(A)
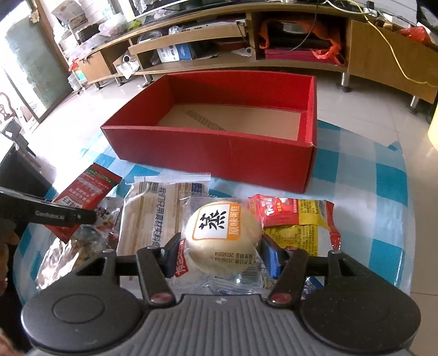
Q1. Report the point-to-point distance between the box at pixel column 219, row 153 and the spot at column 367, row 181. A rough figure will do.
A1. 7 in

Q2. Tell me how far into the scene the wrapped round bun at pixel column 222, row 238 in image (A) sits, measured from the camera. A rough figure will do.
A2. 5 in

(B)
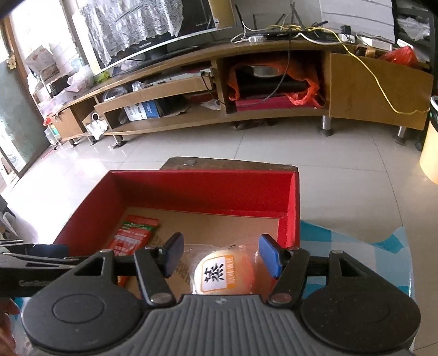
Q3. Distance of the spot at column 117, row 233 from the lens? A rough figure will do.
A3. 11 in

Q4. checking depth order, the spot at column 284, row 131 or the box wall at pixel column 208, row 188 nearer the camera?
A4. The box wall at pixel column 208, row 188

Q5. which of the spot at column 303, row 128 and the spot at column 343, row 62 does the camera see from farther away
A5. The spot at column 303, row 128

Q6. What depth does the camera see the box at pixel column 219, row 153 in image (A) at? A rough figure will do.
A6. 8 in

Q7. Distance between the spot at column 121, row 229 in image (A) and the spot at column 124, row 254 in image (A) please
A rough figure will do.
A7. 1 in

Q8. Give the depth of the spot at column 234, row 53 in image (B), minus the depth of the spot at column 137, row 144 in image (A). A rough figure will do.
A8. 13 in

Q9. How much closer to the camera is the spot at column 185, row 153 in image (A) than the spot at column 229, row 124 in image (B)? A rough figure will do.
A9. 28 in

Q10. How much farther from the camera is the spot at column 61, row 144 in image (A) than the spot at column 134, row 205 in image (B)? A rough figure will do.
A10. 30 in

